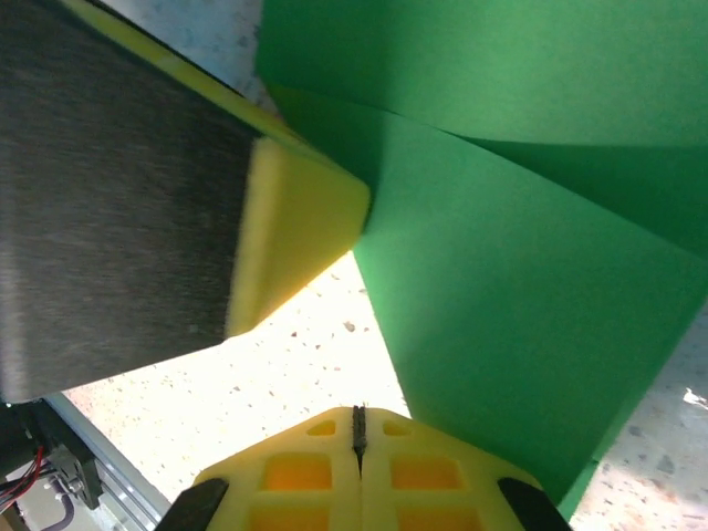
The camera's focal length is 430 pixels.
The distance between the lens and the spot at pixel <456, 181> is 3.2 inches.
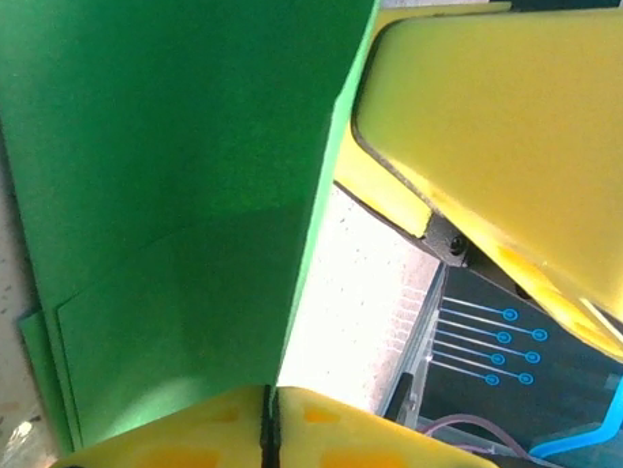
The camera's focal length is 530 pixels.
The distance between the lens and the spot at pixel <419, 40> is 2.5 inches.
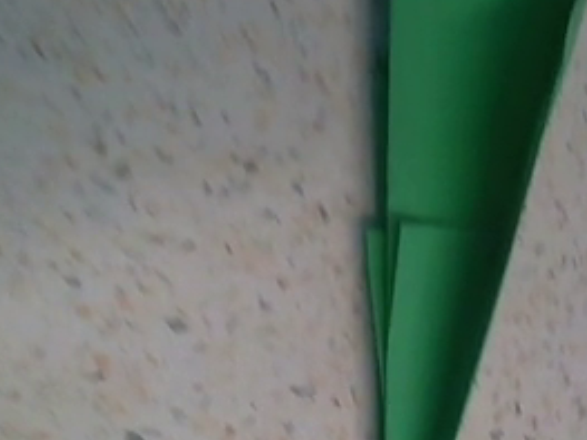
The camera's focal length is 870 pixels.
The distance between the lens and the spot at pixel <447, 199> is 8.9 inches.
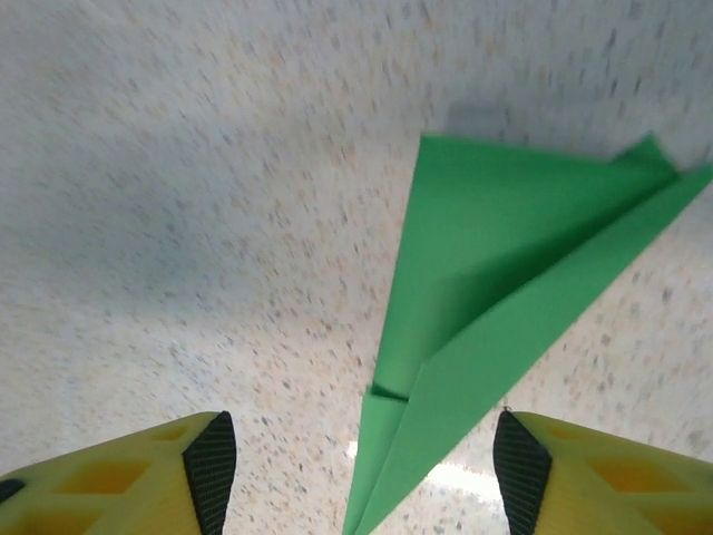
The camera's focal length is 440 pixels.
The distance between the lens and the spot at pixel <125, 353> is 10.9 inches.
